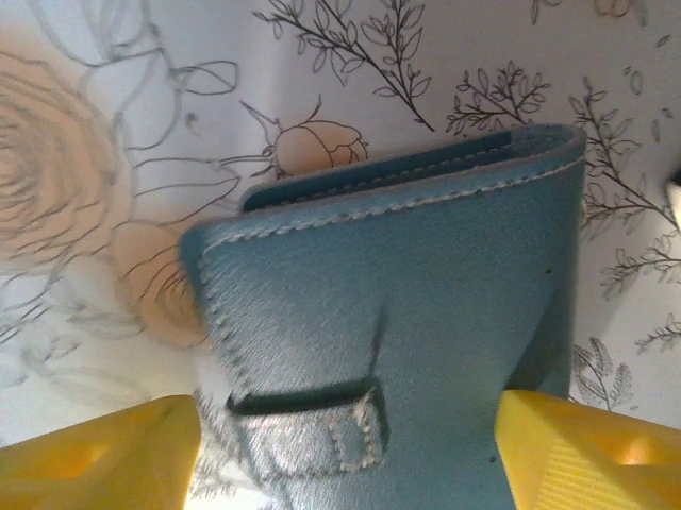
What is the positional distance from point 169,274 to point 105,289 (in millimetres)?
13

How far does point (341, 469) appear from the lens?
0.094m

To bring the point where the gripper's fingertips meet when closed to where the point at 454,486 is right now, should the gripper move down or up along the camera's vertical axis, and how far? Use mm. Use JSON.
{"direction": "down", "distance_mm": 23}

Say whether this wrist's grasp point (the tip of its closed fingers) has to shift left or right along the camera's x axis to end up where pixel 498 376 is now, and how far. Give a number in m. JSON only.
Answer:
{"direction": "right", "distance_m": 0.033}

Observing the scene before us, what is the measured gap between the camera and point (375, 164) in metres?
0.084

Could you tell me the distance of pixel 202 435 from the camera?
0.101 meters

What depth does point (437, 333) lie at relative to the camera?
8.3 centimetres

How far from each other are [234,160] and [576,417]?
0.080 metres

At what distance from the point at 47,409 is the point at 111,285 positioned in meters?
0.034

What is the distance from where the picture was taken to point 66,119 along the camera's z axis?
2.81 inches

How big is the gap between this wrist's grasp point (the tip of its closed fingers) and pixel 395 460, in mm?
17

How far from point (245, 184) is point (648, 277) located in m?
0.113

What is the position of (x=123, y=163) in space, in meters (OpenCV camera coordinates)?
(-0.040, -0.017, 0.076)

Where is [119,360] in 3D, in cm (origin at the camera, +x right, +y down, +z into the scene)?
(-4.9, 2.3, 9.0)

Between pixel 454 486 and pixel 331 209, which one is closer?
pixel 331 209

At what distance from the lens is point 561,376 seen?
10.0 cm

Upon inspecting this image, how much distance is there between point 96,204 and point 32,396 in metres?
0.046

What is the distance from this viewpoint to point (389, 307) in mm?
79

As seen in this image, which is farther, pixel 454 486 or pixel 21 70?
pixel 454 486

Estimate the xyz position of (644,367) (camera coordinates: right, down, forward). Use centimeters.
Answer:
(9.5, 3.6, 13.0)

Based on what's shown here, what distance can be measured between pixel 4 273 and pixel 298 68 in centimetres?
6.8

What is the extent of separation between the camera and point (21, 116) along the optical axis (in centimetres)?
7.0

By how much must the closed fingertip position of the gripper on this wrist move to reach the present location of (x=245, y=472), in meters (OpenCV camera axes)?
(-0.027, 0.022, 0.015)

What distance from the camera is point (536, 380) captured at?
9.6cm
